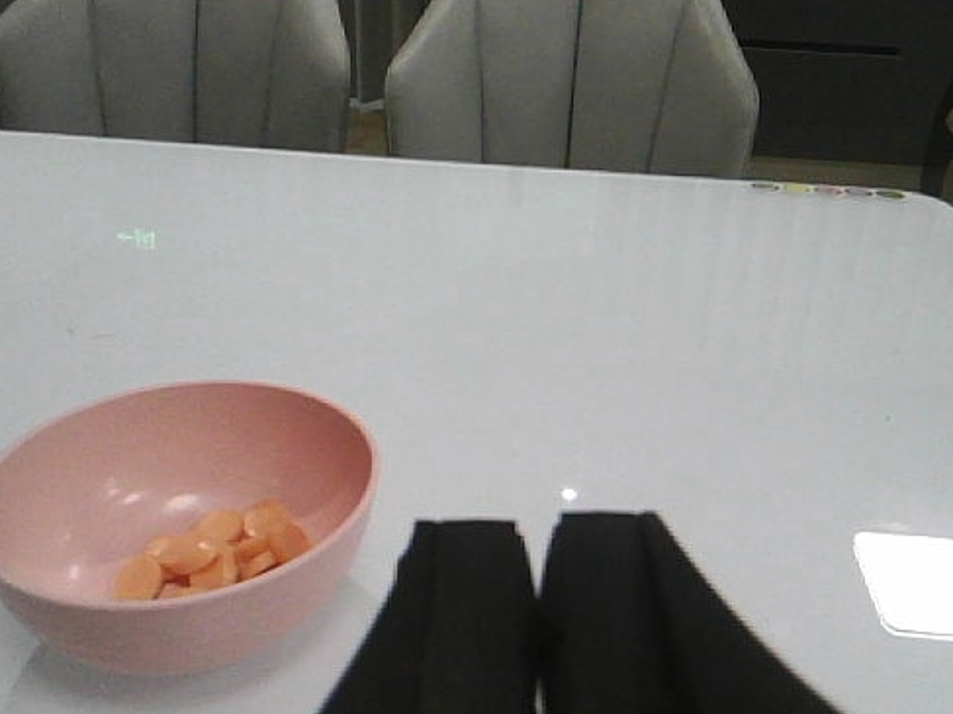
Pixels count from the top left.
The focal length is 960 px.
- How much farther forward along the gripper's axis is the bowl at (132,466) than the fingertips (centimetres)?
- 23.1 cm along the approach axis.
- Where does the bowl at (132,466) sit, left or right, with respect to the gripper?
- Left, I think.
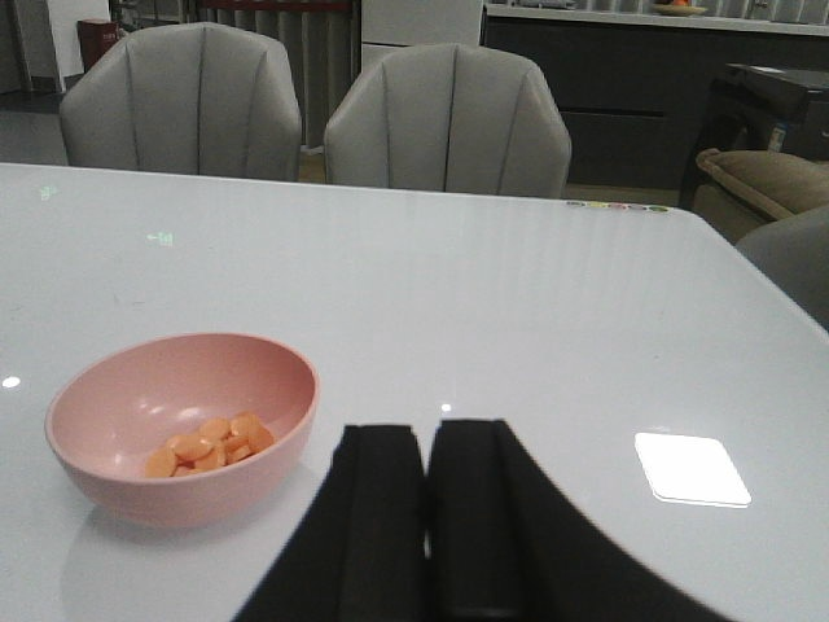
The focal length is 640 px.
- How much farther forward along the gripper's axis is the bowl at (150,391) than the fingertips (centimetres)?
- 22.6 cm along the approach axis.
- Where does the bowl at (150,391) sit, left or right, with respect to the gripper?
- Left, I think.
